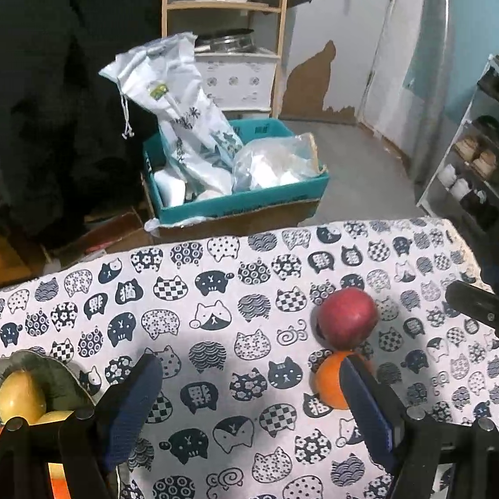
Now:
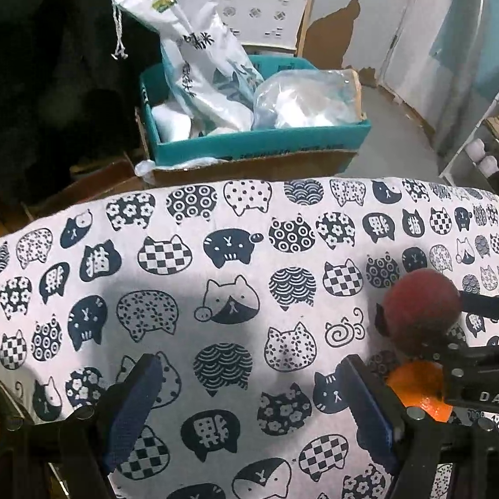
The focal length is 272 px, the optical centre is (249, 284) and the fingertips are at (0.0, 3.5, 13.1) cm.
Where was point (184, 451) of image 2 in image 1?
[182, 406]
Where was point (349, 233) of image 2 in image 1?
[296, 268]
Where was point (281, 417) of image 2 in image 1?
[246, 389]
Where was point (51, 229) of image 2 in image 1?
[91, 270]
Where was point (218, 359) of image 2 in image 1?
[204, 351]
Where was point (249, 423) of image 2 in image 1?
[224, 391]
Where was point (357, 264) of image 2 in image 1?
[302, 289]
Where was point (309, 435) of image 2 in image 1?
[266, 403]
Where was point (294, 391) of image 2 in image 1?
[255, 373]
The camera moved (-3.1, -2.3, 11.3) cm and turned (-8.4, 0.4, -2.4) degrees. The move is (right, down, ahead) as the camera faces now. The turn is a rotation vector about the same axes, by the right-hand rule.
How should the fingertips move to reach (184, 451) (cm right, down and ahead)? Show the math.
Same point in image 1: (182, 406)
Lens distortion: too large to triangulate
Estimated depth ≈ 14.1 cm
Right of the camera ≈ -4.0 cm
Down from the camera ≈ 10.3 cm
Offset = (right, down, depth) − fingertips = (-4.0, 10.3, 14.1) − (0.0, 3.5, 13.1) = (-4.0, 6.8, 1.0) cm
If I closed now, would that point be between the fingertips? no
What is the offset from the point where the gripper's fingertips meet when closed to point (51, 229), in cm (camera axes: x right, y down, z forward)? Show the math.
Same point in image 1: (91, 270)
Lens distortion: too large to triangulate
Estimated depth ≈ 19.3 cm
Right of the camera ≈ -17.7 cm
Down from the camera ≈ -4.9 cm
Offset = (right, down, depth) − fingertips = (-17.7, -4.9, 19.3) − (0.0, 3.5, 13.1) = (-17.7, -8.4, 6.2) cm
If I closed now, would that point be between the fingertips? no
